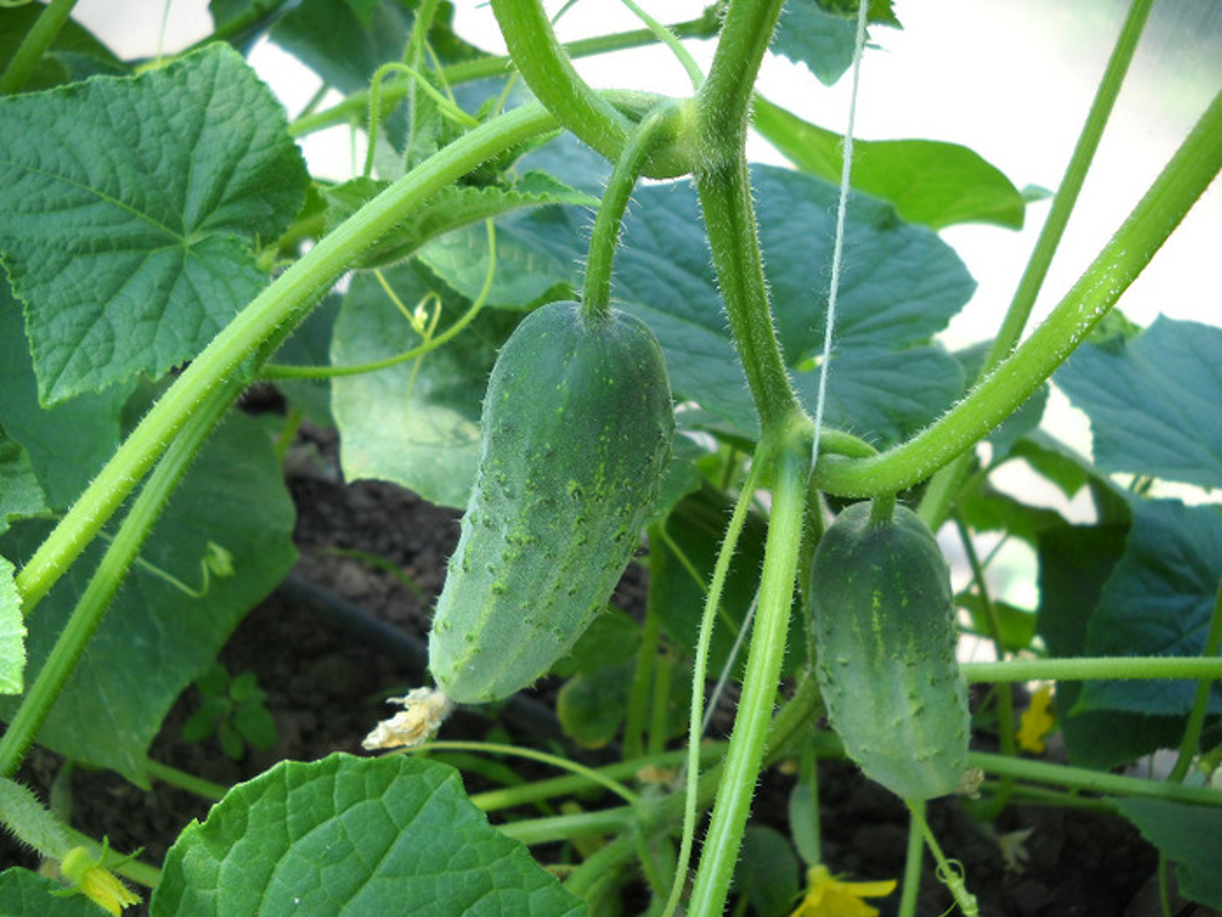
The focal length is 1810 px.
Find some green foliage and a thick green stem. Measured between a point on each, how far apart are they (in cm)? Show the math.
Green foliage: pixel (353, 849), depth ~ 38.3 cm
Thick green stem: pixel (259, 330), depth ~ 40.8 cm
Difference in the image plane ~ 11.4 cm
Depth difference = 40.8 - 38.3 = 2.5 cm
Total distance = sqrt(difference in the image plane**2 + depth difference**2) = sqrt(11.4**2 + 2.5**2) = 11.7 cm
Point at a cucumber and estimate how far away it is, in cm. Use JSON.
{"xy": [552, 498], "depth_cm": 38.7}
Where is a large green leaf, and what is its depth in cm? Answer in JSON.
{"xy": [798, 268], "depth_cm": 59.5}
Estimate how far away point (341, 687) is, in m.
0.713
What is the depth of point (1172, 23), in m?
0.621
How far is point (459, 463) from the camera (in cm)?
54.5
